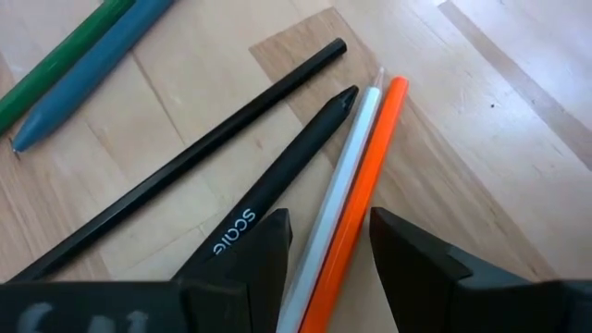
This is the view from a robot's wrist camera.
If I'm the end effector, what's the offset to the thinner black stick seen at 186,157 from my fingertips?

4.9 centimeters left, then 2.4 centimeters up, then 0.2 centimeters forward

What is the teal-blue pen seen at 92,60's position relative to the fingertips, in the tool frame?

8.7 centimeters left, then 5.6 centimeters up, then 2.0 centimeters forward

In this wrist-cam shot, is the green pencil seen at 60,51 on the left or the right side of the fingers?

Left

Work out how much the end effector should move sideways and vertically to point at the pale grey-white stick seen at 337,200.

0.3 centimeters right, then 1.0 centimeters up

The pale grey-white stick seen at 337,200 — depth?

10.4 centimeters

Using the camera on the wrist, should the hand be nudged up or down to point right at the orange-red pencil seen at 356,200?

Up

